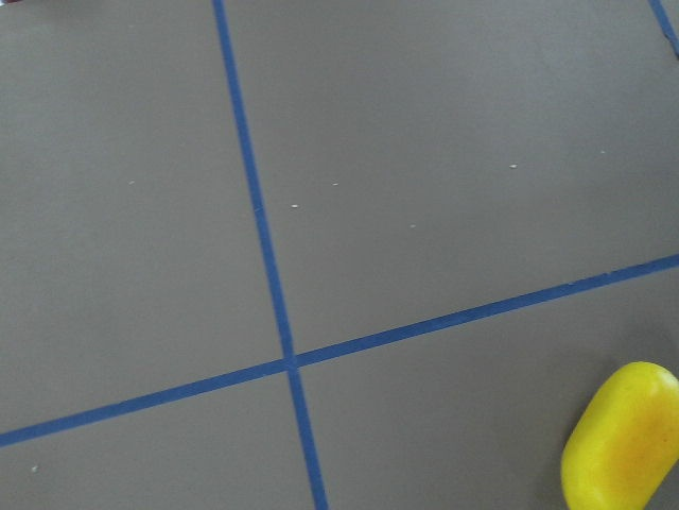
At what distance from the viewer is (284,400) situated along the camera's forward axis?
0.387m

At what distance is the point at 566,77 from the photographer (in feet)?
1.455

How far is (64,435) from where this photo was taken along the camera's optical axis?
0.384 meters

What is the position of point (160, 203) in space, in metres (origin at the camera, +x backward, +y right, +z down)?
(-0.424, -0.154, -0.046)

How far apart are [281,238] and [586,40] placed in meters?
0.332

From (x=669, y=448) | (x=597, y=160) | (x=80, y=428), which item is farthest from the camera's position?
(x=597, y=160)

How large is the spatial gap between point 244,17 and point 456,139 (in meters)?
0.230

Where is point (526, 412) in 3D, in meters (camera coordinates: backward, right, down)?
(-0.383, 0.146, 0.121)

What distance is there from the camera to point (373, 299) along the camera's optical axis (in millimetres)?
403

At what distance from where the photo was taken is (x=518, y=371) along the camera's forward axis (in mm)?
389

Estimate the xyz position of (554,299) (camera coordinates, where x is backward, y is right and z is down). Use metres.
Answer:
(-0.401, 0.175, 0.034)

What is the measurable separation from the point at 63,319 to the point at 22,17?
0.975ft

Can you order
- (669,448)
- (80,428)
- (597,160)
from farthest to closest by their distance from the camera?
(597,160), (80,428), (669,448)

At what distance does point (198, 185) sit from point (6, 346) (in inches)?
7.98

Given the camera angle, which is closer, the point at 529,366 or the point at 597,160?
the point at 529,366

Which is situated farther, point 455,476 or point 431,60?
point 431,60

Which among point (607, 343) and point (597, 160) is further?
point (597, 160)

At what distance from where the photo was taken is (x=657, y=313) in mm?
397

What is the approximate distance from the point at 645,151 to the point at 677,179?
3.5 centimetres

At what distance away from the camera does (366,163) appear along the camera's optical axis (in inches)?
16.88

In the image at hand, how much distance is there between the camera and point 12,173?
43.2 centimetres

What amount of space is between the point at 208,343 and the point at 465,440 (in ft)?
0.706

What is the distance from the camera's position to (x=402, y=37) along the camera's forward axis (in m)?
0.455
